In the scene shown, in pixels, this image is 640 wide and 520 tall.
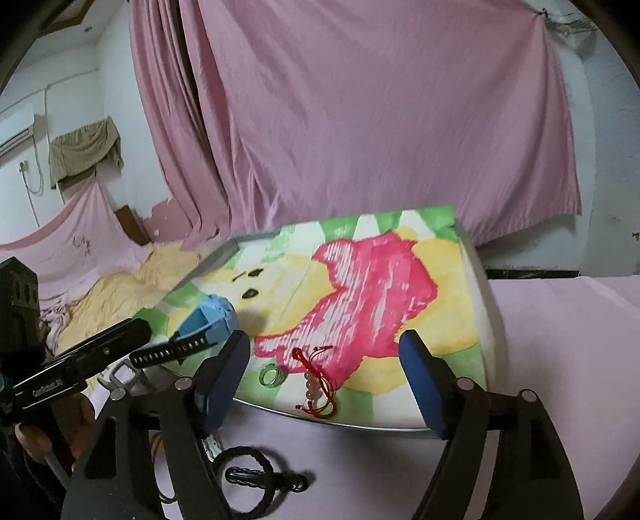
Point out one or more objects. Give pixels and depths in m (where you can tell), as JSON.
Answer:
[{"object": "watch", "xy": [216, 316], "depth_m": 0.210}, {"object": "black hair tie", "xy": [244, 476]}, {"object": "clear ring", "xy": [272, 376]}]

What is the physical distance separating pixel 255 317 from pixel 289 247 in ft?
0.427

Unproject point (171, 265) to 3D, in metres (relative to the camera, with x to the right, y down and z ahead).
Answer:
(-1.013, -0.027, 1.433)

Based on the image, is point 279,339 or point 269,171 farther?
point 269,171

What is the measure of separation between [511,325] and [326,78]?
0.957 m

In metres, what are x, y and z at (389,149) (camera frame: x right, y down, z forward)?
(0.242, -0.435, 0.790)

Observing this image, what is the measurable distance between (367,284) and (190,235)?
1.776m

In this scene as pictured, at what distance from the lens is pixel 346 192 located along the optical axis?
906mm

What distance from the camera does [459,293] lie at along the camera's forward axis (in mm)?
200

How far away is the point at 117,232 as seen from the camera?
173.1cm

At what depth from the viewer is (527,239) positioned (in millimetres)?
824

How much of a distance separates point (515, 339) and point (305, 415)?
0.555ft

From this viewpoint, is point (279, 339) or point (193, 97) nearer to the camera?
point (279, 339)

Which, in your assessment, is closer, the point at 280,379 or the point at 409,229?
the point at 280,379

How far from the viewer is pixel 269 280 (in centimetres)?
30.6

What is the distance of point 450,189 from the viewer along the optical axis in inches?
30.74

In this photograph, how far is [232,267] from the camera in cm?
36.2

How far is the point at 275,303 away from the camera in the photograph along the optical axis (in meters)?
0.264
